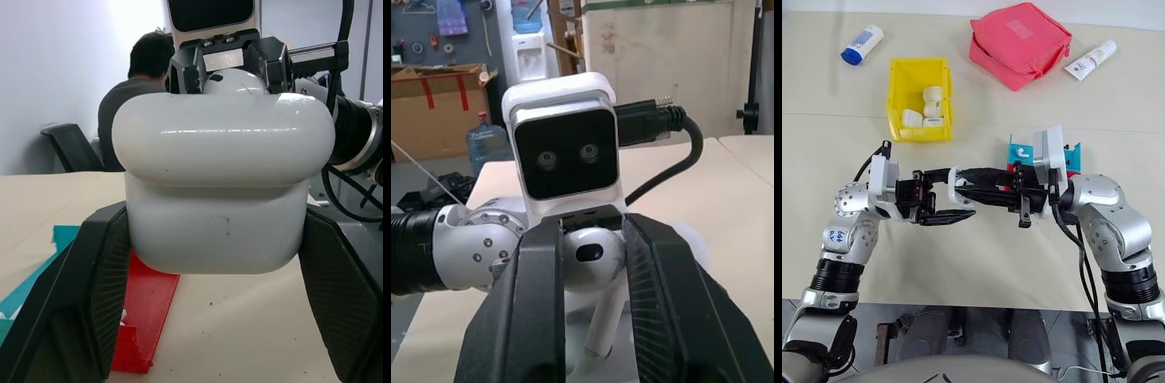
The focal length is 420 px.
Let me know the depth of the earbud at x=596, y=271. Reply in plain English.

The earbud at x=596, y=271 sits about 102 mm away.

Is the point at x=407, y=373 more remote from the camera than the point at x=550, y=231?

yes

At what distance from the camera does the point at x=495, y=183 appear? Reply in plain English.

Its depth is about 619 mm.

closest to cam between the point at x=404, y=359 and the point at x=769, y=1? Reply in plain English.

It's the point at x=404, y=359.

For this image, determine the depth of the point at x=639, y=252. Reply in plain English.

83 mm, roughly.

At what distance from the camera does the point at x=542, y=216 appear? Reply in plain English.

Roughly 179 mm from the viewpoint.

